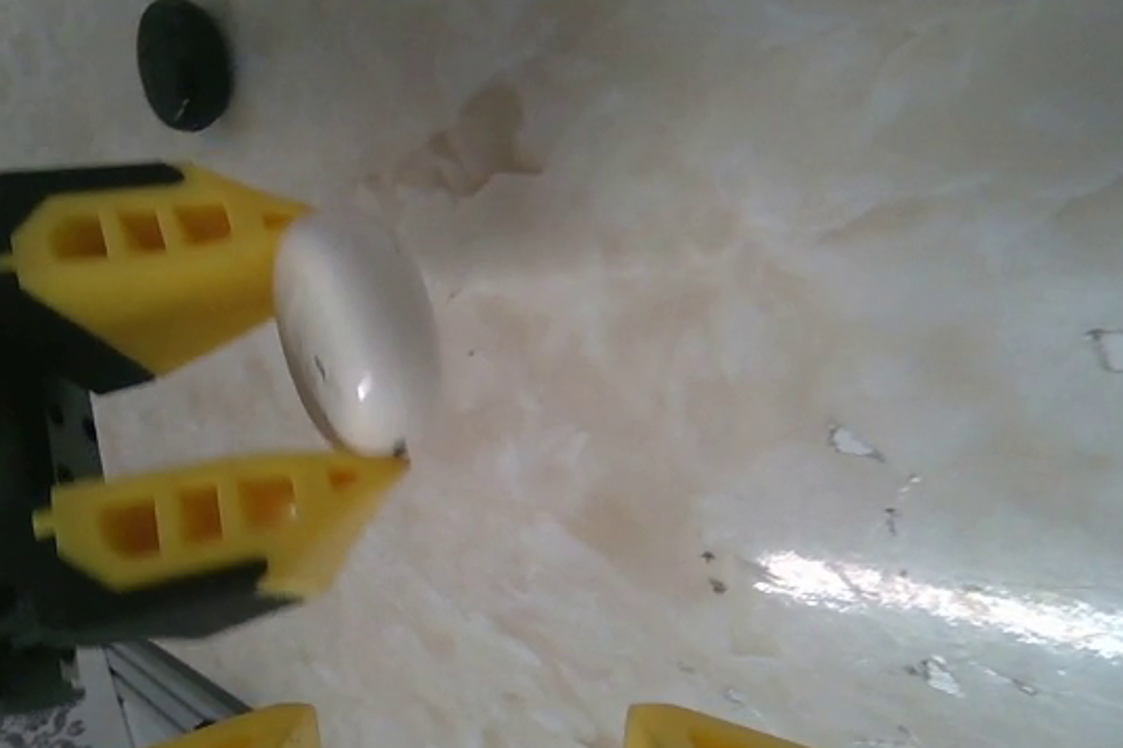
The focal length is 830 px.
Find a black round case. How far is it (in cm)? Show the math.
Position in the image: (185, 63)
Edges: (185, 1), (185, 130)
Apparent size = 130 - 1 = 129 px
Actual size ≈ 4.7 cm
Distance = focal length × actual size / apparent size = 830 × 4.7 / 129 = 30.2 cm
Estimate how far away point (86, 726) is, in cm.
73.3
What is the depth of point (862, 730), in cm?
19.4
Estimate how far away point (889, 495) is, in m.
0.17
